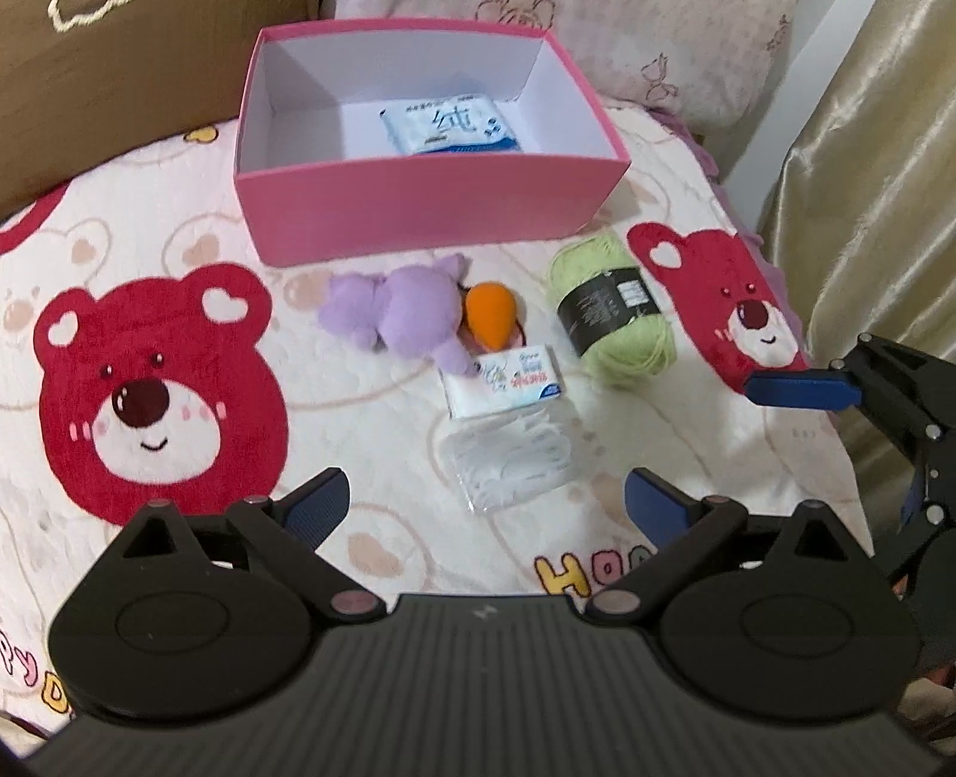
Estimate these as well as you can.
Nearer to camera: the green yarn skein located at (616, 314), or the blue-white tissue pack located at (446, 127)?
The green yarn skein
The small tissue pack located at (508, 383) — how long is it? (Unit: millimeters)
84 millimeters
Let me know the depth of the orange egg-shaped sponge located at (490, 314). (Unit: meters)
0.317 meters
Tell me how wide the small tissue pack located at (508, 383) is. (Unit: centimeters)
4.3 centimeters
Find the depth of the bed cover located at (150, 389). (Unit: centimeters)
25.9 centimeters
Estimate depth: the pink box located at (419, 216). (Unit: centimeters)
30.4 centimeters
